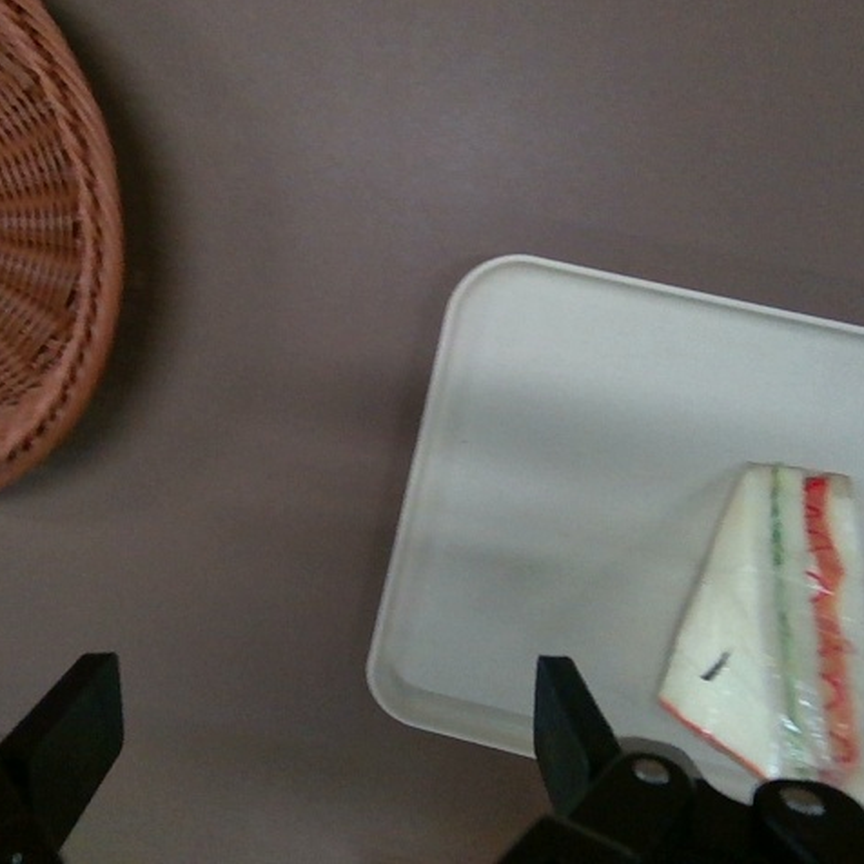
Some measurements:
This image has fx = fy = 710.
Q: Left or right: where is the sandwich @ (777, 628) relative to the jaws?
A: right
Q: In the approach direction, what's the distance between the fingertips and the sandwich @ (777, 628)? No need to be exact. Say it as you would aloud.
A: nineteen centimetres
